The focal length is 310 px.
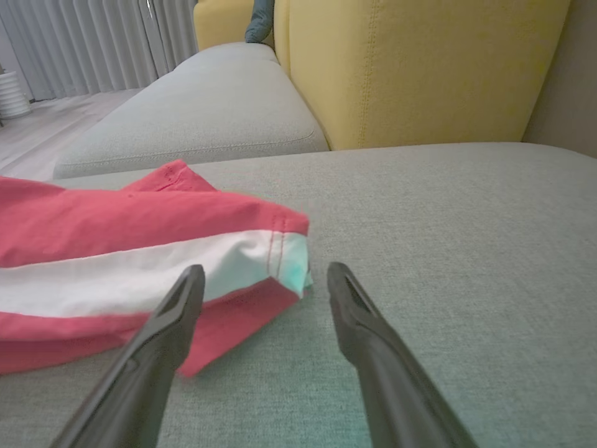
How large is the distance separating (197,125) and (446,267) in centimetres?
54.5

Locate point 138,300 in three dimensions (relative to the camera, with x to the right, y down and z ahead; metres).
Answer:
(-0.076, 0.036, 0.136)

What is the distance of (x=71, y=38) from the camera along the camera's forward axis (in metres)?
3.006

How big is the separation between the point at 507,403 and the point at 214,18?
2870 millimetres

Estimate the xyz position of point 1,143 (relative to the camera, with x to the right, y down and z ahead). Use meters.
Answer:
(-2.059, -0.575, 1.902)

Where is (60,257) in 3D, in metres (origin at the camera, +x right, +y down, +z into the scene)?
(-0.128, 0.017, 0.149)

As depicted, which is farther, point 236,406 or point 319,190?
point 319,190

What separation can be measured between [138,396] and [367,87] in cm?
52.9

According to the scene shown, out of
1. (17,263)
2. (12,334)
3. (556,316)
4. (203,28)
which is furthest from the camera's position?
(203,28)

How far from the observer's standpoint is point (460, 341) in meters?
0.163

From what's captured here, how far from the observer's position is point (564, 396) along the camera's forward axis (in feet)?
0.460

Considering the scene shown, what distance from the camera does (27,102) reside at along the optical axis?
2678 millimetres

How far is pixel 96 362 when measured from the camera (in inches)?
5.79

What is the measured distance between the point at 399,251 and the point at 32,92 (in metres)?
4.526

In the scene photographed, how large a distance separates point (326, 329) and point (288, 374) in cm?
3.3

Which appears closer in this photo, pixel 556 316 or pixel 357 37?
pixel 556 316

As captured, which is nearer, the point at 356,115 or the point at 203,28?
the point at 356,115

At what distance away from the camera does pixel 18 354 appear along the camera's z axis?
0.141 meters

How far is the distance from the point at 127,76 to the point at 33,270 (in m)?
3.926

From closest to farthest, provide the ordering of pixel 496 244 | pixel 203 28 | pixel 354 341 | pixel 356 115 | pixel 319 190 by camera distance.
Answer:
pixel 354 341, pixel 496 244, pixel 319 190, pixel 356 115, pixel 203 28

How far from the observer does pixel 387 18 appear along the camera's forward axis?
17.84 inches

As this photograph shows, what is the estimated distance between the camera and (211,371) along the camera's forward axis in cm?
14.6

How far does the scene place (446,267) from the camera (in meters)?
0.206
